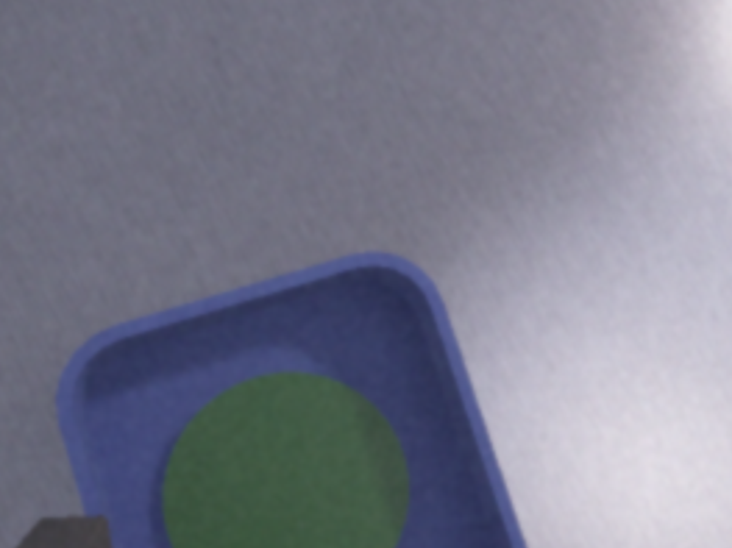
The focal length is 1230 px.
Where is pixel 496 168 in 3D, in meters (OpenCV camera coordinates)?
(0.052, -0.042, 0.483)

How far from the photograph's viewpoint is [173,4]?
0.483 meters

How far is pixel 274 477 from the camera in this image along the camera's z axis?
0.446 metres

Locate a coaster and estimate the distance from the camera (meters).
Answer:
[285, 493], 0.445 meters

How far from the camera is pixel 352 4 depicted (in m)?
0.490

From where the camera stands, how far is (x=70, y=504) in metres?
0.446

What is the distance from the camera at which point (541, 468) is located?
462 millimetres

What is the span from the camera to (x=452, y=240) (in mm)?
476

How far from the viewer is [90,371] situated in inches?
17.25

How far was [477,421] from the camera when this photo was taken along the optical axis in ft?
1.408
